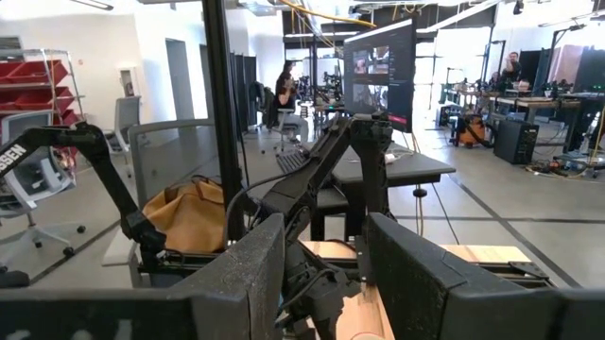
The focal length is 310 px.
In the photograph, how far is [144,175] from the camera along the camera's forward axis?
1.325 metres

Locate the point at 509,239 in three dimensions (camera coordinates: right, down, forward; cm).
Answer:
(171.8, 55.4, 248.6)

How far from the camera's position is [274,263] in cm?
8.3

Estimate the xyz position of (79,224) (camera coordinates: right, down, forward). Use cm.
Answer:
(-208.6, 49.4, 286.3)

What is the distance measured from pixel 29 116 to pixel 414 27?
268.2 centimetres

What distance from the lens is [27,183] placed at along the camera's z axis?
219.7 centimetres

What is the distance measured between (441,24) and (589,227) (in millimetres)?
3782

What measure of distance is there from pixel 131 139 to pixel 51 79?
335.6 centimetres

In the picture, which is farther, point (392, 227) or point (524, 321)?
point (392, 227)

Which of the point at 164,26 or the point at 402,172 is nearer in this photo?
the point at 402,172

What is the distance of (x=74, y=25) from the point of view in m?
4.227

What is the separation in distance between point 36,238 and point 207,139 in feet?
6.997

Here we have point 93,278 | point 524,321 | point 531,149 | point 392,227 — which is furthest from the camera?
point 531,149

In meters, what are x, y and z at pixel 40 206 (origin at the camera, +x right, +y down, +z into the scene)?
(-2.845, 0.375, 3.305)

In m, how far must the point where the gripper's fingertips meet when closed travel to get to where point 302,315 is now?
0.386

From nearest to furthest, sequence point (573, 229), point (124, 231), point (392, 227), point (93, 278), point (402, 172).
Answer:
point (392, 227) < point (124, 231) < point (402, 172) < point (93, 278) < point (573, 229)

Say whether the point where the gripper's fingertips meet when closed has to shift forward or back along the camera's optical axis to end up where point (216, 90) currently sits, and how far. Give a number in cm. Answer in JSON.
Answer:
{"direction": "forward", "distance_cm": 52.8}

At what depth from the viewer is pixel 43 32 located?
4.038 m

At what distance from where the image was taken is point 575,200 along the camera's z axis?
3144 millimetres

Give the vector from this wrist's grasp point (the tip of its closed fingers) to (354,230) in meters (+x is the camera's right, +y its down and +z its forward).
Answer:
(0.183, 0.193, 0.989)

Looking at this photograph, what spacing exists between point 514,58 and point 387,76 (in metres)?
5.088

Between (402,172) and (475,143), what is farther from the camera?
(475,143)

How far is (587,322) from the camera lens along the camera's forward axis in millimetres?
35

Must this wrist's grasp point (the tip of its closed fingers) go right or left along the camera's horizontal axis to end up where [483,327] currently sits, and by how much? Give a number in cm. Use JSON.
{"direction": "right", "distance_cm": 1.9}

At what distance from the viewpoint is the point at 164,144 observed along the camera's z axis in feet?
4.551

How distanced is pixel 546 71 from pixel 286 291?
5.935 m

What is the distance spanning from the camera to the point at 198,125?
4.850 feet
